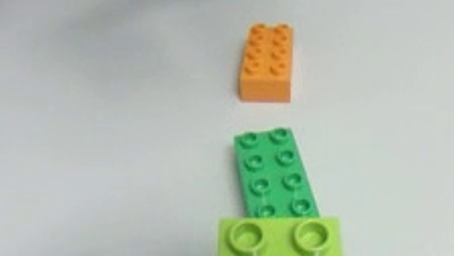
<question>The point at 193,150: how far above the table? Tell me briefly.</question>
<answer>Relative to the table, the height of the point at 193,150 is 0.0 centimeters.</answer>
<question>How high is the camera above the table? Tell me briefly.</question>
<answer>The camera is 19.0 centimeters above the table.</answer>
